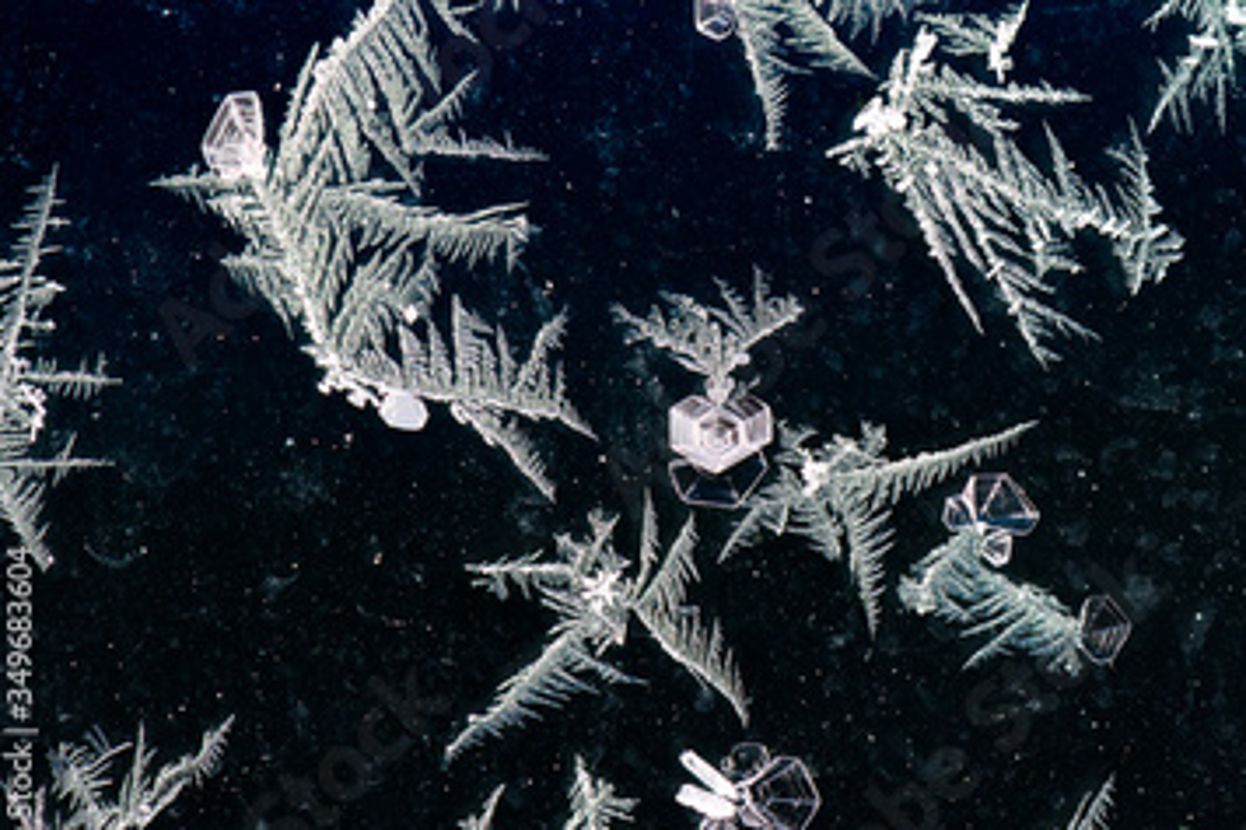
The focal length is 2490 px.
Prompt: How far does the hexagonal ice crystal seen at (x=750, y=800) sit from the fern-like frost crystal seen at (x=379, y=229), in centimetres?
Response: Best guess: 1.5 centimetres.

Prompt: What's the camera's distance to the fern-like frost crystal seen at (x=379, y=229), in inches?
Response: 2.2 inches or so.

